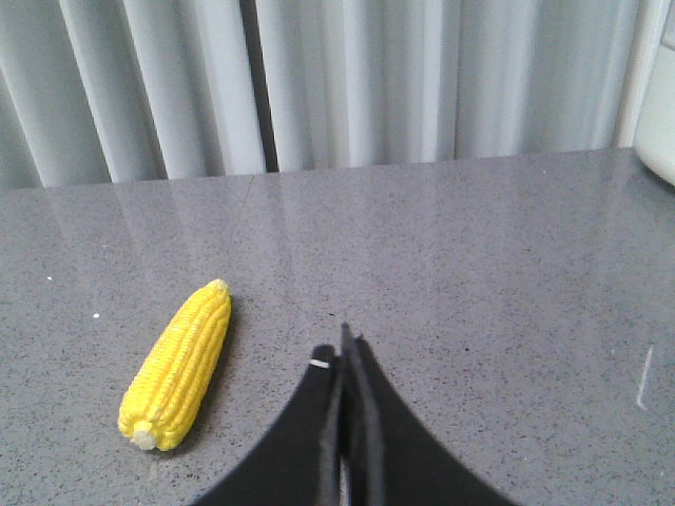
Query: Check if the corn @ column 180, row 364 is closer to camera than point column 667, row 94.
(1) No (2) Yes
Result: (2) Yes
Query: What's the camera depth reading for point column 303, row 304?
(1) 13 inches (2) 20 inches
Result: (2) 20 inches
Query: What's the distance between the corn @ column 180, row 364 and point column 667, row 94?
(1) 17 inches (2) 25 inches
Result: (2) 25 inches
Query: So how far away from us is point column 68, row 440 in this picture?
(1) 15 inches (2) 52 inches (3) 28 inches
Result: (1) 15 inches
Query: distance camera point column 135, row 422
(1) 40 inches (2) 14 inches (3) 23 inches (4) 8 inches
Result: (2) 14 inches
Query: Which of point column 103, row 90 and point column 410, row 234 is at the greater distance from the camera?
(1) point column 410, row 234 (2) point column 103, row 90
Result: (2) point column 103, row 90
Query: Point column 43, row 25: less than 10 inches from camera?
(1) No (2) Yes
Result: (1) No
